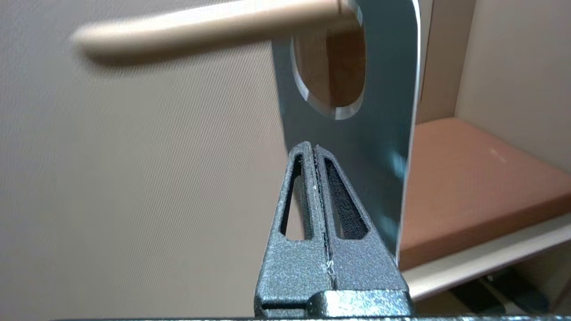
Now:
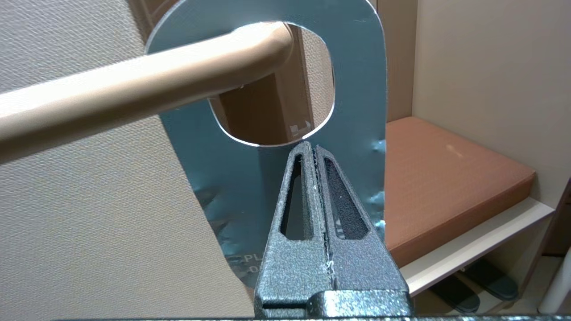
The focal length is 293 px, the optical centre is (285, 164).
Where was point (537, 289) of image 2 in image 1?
[570, 310]
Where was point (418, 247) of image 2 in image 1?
[449, 244]
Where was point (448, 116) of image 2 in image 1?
[493, 119]
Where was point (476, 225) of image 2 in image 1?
[512, 231]
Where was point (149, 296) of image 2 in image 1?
[218, 228]
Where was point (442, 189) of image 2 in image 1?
[480, 190]
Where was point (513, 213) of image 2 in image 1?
[555, 224]
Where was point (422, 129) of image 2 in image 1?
[464, 130]
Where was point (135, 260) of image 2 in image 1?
[214, 192]
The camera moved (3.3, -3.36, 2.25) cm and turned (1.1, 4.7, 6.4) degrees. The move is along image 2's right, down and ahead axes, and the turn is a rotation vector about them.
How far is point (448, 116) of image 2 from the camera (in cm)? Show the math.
Same point in image 1: (493, 119)
Lens distortion: small
Corrected for the turn = (493, 119) rotated by (-1.1, -4.7, -6.4) degrees = (453, 107)
Disparity in y = 107 - 116 = -9 px, too small to triangulate
Depth by eye ≈ 92.0 cm
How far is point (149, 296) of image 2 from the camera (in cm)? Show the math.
Same point in image 1: (218, 228)
Lens distortion: small
Corrected for the turn = (218, 228) rotated by (-1.1, -4.7, -6.4) degrees = (200, 244)
Disparity in y = 244 - 296 = -52 px
Pixels from centre = 244 - 164 = 80 px
Depth = (focal length * move down - pixels from centre * move ahead) / disparity = (293 * (-3.36) - 80 * 2.25) / (-52) = (-984.48 - 180) / (-52) = -1164.48 / (-52) = 22.4 cm
